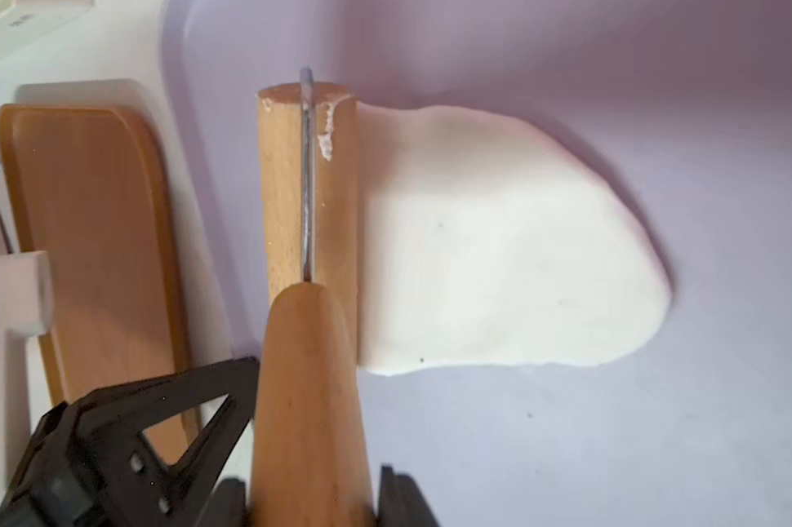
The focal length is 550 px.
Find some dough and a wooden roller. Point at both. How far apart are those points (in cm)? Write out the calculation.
Dough: pixel (512, 267), depth: about 16.9 cm
Wooden roller: pixel (310, 488), depth: about 7.8 cm
Gap in the image plane: about 6.3 cm
Depth gap = 16.9 - 7.8 = 9.1 cm
Distance = sqrt(gap in the image plane^2 + depth gap^2) = sqrt(6.3^2 + 9.1^2) = 11.1 cm
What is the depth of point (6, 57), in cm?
42.2
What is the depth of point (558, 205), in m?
0.156
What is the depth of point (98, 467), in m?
0.225
